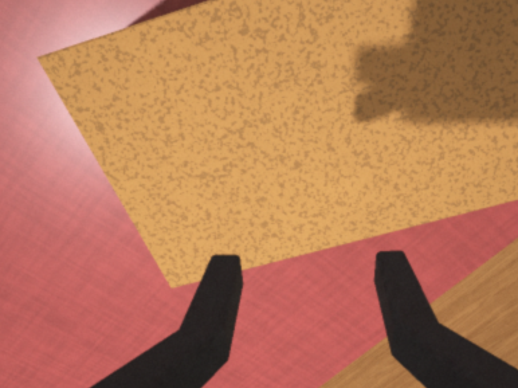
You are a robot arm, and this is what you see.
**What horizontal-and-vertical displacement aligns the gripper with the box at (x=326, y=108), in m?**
0.009 m to the right and 0.019 m up

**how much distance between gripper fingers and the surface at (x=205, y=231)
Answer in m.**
roughly 0.106 m

